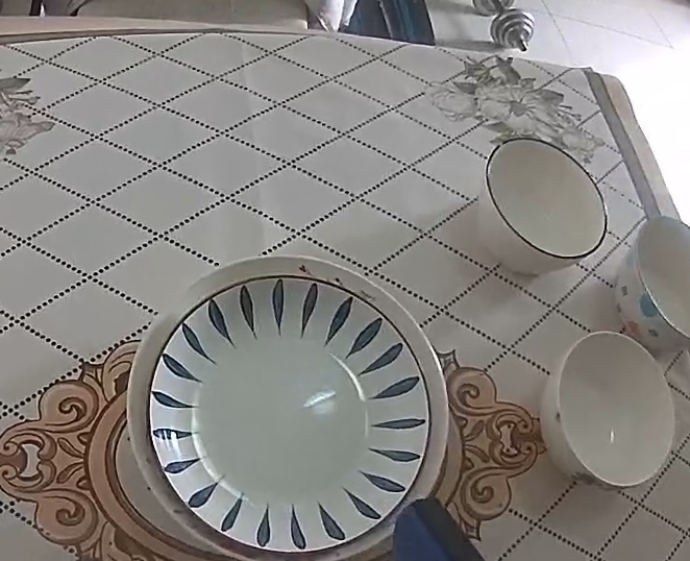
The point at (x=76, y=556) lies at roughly 35.5 cm from the camera.
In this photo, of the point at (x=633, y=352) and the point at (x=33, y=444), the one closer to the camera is the point at (x=33, y=444).
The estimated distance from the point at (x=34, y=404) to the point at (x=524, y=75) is 58.4 cm.
